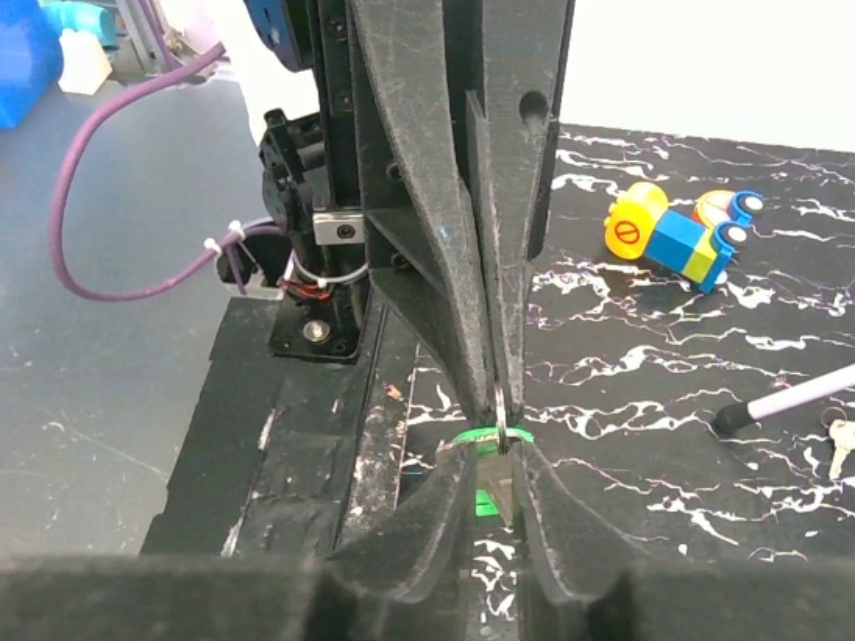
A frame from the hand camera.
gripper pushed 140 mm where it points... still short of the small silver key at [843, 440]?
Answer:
Yes
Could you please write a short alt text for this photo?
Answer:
A black robotic gripper holds a ring with a green item above a black, white-veined surface with a toy vehicle nearby.
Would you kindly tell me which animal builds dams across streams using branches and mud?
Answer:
The beaver
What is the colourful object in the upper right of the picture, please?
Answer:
A toy vehicle
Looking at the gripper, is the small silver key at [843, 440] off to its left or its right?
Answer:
Right
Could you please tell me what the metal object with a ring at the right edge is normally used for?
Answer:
Opening locks
